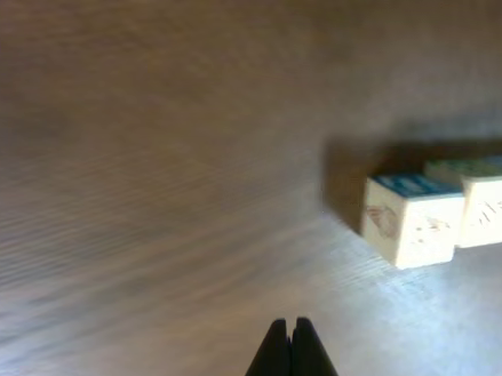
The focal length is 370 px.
Query: Can you tell whether the block at column 414, row 206 is broader than 10cm? True or false?
Result: False.
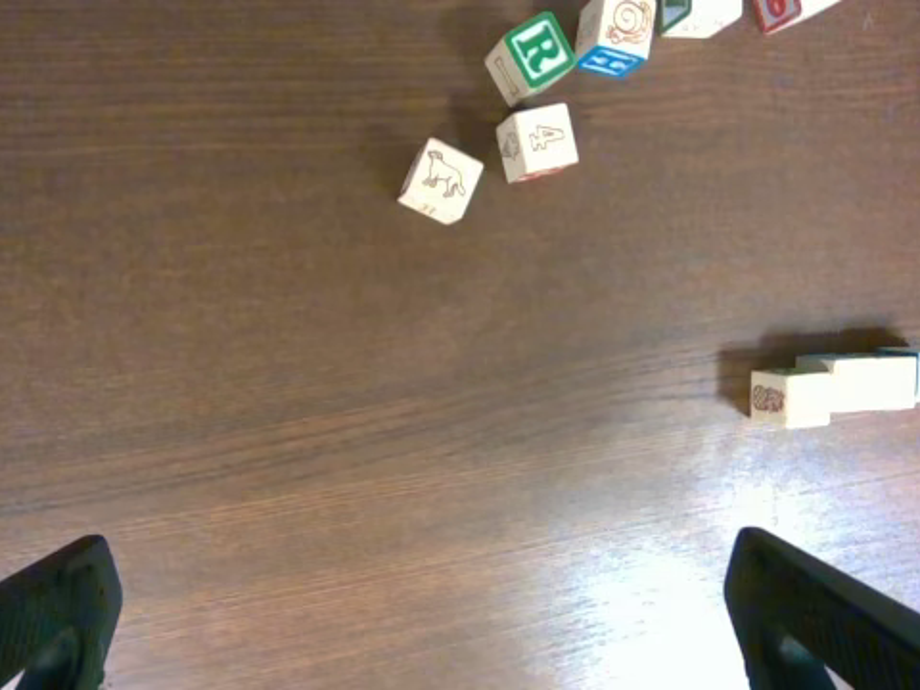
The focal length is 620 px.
Query: Can you tell whether the plain pale cube at column 445, row 173 is broader than 6cm? True or false?
Result: False.
